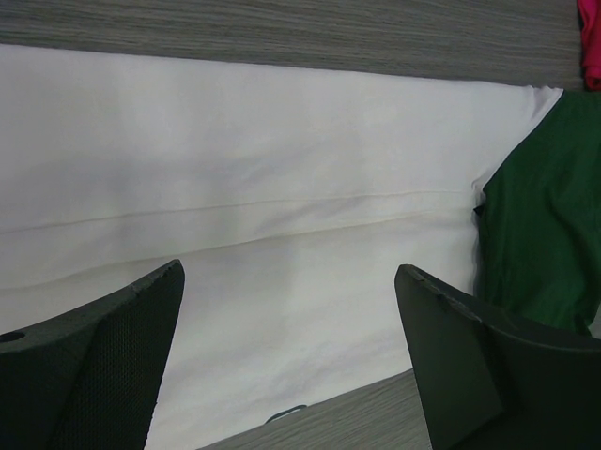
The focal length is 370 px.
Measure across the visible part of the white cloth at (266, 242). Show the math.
Actual size: about 22.8 cm
Opposite edges: (253, 426), (280, 68)
Size in pixels = sqrt((280 - 253)^2 + (426 - 68)^2) = 359 px
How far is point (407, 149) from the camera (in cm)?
29.0
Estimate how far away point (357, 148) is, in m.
0.27
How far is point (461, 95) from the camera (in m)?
0.31
